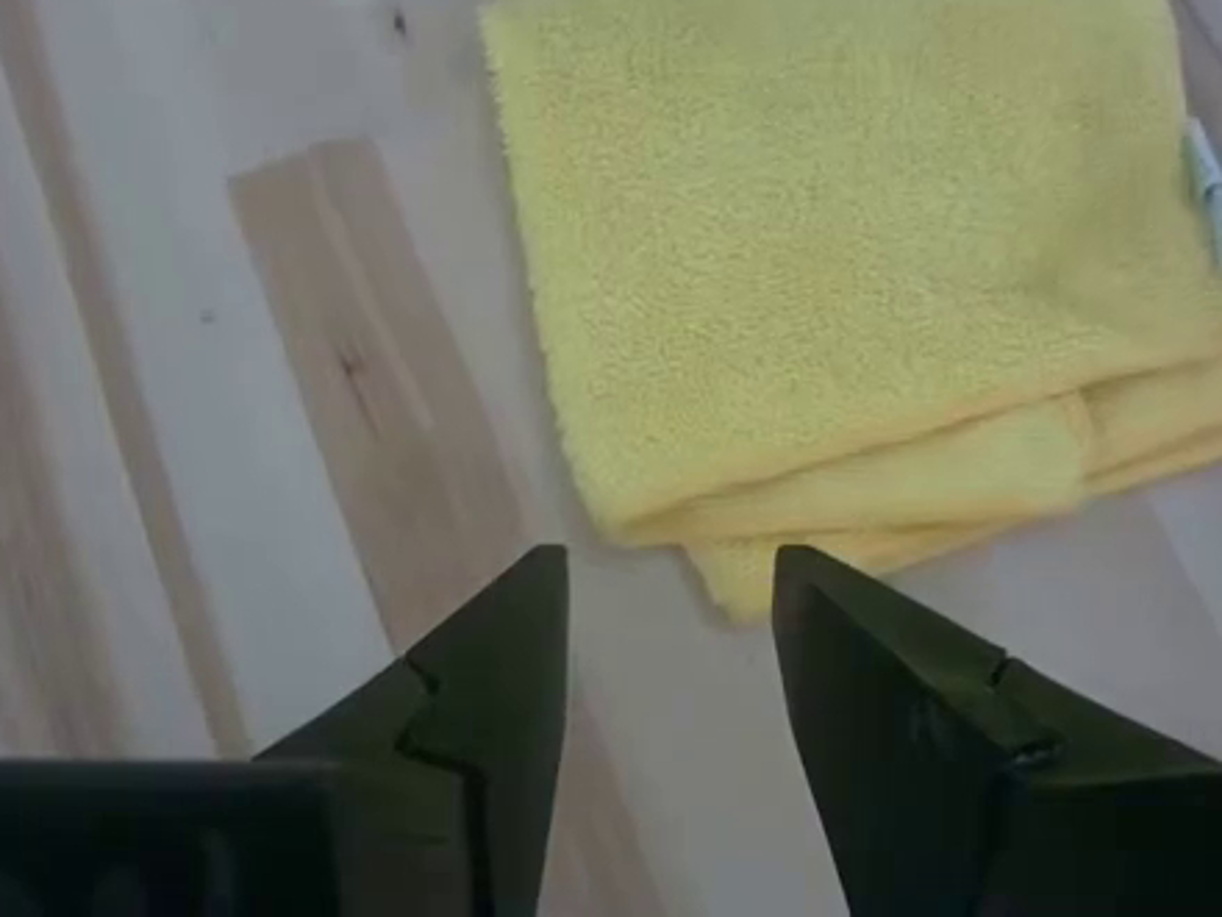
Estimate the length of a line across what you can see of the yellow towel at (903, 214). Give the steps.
True size ≈ 16.2 cm
Opposite edges: (543, 337), (1185, 118)
Size in the image = √((1185 - 543)² + (337 - 118)²) = 678 px
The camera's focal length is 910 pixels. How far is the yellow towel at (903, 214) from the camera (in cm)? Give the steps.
Distance = focal length · true size / size in the image = 910 · 16.2 / 678 = 21.7 cm
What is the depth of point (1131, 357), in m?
0.209
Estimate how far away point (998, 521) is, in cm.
20.6
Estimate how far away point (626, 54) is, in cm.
22.5
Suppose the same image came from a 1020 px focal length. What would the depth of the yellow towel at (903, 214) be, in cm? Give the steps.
Distance = focal length · true size / size in the image = 1020 · 16.2 / 678 = 24.4 cm
